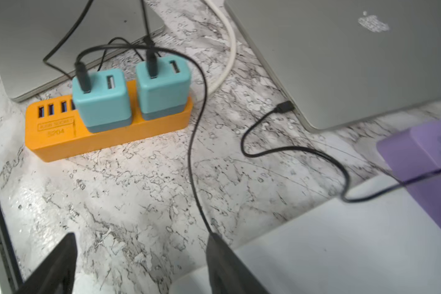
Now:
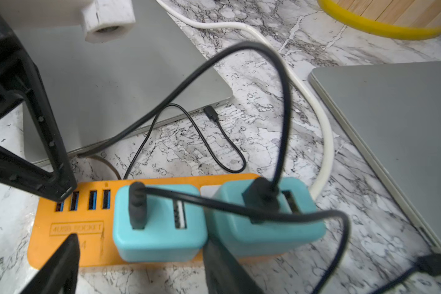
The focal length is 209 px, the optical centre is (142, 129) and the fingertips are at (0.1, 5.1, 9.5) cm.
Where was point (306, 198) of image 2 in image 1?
[185, 63]
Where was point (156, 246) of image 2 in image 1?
[98, 99]
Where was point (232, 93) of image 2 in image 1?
[164, 23]
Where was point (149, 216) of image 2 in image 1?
[92, 85]
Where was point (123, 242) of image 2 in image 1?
[79, 100]
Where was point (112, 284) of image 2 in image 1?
[88, 159]
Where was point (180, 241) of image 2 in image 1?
[112, 94]
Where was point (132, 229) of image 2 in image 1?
[83, 93]
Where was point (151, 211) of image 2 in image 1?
[93, 82]
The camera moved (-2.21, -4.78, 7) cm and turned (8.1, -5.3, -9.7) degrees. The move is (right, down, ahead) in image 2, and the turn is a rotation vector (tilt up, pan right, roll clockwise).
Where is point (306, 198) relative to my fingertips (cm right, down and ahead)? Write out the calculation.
In image 1: (185, 63)
Lens distortion: small, but non-square pixels can throw off triangulation
Depth ≈ 9.5 cm
Right of the camera = (x - centre x) × depth / focal length = (306 - 142) × 9.5 / 209 = 7.5 cm
Down from the camera = (y - centre y) × depth / focal length = (198 - 129) × 9.5 / 209 = 3.1 cm
From the fingertips = (right, down, depth) - fingertips = (7.5, 3.1, 9.5) - (0.1, 5.1, 9.5) = (7.4, -2.0, 0.0) cm
Between the fingers? no
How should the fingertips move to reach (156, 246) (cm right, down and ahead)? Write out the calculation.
In image 1: (98, 99)
Lens distortion: small, but non-square pixels can throw off triangulation
Depth ≈ 8.7 cm
Right of the camera ≈ 0.6 cm
Down from the camera ≈ 4.6 cm
From the fingertips = (right, down, depth) - fingertips = (0.6, 4.6, 8.7) - (0.1, 5.1, 9.5) = (0.5, -0.5, -0.8) cm
Between the fingers? yes
